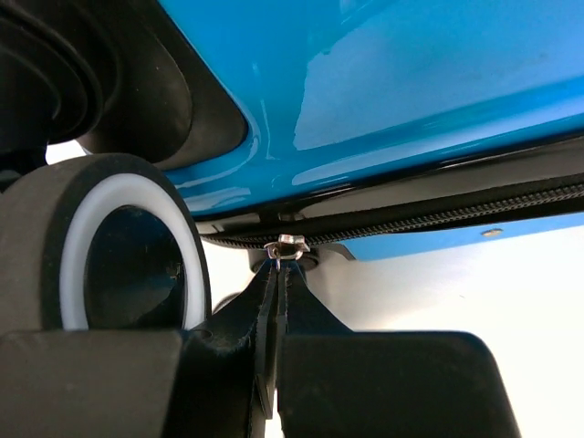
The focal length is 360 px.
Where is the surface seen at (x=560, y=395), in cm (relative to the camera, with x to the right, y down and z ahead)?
(13.4, 8.7, 17.9)

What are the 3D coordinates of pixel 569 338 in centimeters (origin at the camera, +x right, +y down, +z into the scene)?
(14.3, 6.0, 18.5)

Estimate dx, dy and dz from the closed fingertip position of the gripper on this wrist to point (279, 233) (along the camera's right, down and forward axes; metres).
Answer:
(-0.001, -0.014, 0.004)

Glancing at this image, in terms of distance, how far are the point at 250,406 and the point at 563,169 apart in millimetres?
120

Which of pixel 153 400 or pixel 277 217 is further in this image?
pixel 277 217

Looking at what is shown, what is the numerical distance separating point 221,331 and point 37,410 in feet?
0.162

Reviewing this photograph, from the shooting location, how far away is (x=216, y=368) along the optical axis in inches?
1.77

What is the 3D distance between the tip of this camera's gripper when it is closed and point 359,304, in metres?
0.101

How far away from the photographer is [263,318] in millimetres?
87

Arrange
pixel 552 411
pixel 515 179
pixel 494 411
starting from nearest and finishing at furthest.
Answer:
pixel 494 411 < pixel 515 179 < pixel 552 411

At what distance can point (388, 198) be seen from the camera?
0.444 feet

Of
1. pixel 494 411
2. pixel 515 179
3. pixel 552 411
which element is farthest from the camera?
pixel 552 411

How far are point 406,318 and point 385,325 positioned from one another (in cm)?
1.3

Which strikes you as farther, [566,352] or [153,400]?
[566,352]

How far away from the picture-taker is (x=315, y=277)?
0.813ft

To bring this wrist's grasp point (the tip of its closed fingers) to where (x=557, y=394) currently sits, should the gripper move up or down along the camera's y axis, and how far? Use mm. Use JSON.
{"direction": "down", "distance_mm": 68}

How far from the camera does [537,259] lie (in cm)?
20.3

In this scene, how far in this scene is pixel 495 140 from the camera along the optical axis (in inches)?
4.33

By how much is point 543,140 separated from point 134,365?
125 millimetres

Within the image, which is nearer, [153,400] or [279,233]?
[153,400]

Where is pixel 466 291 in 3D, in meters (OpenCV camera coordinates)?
(0.102, 0.041, 0.211)

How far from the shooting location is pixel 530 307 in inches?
7.73

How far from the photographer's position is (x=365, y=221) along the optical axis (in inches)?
5.63

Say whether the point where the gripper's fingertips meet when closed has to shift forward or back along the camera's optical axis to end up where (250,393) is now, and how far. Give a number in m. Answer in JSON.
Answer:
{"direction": "back", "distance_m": 0.095}

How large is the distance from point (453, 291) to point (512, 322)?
3.3cm

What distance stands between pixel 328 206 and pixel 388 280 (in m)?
0.110

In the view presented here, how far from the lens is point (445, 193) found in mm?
130
